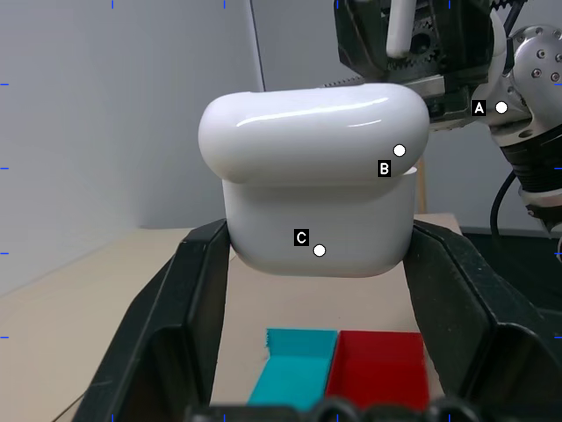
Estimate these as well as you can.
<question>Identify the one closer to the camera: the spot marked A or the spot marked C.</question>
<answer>The spot marked C</answer>
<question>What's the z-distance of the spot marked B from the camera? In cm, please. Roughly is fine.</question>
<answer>7 centimeters</answer>
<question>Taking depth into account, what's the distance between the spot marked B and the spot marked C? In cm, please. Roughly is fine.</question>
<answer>3 centimeters</answer>
